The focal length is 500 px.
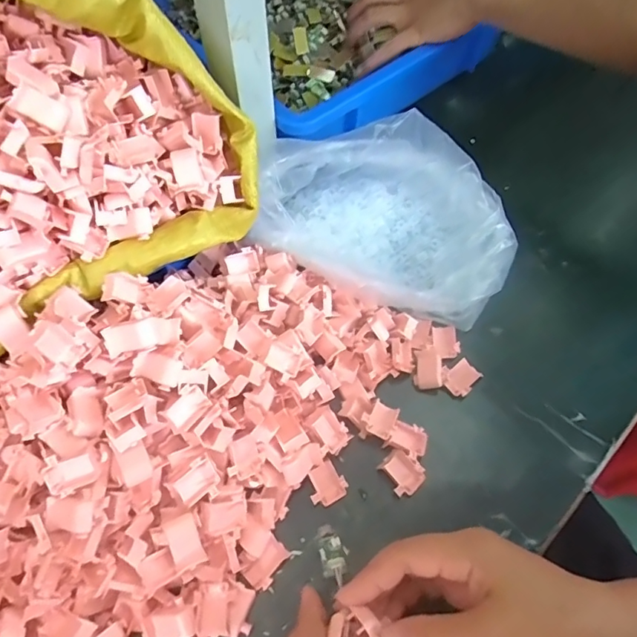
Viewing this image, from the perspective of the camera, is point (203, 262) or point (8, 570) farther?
point (203, 262)

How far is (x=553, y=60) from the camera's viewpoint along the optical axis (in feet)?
1.744

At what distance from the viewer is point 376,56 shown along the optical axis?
53.7 centimetres

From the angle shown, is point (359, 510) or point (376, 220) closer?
point (359, 510)

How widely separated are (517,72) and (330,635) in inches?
23.30

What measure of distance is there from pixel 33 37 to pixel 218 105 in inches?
5.37

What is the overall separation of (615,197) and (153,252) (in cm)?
50.3

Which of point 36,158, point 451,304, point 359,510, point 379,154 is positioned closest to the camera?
point 36,158

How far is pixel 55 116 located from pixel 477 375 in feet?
1.226

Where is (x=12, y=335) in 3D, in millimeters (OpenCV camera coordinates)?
(-205, 11, 334)

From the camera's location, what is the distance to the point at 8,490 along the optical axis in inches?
12.79

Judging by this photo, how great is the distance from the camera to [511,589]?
10.44 inches

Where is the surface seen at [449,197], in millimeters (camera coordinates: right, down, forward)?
(126, -116, 477)

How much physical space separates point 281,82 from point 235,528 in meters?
0.482

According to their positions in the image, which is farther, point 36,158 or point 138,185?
point 138,185

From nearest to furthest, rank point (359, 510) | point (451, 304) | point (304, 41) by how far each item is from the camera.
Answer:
point (359, 510), point (451, 304), point (304, 41)

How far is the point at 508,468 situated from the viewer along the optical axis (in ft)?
1.314

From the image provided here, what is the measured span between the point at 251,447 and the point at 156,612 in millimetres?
123

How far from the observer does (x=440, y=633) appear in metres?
0.268

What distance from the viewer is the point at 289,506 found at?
381mm

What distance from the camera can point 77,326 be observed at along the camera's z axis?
1.097 ft

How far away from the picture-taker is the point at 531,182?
661 mm

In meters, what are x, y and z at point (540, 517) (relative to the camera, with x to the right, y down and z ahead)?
(0.165, 0.149, 0.371)
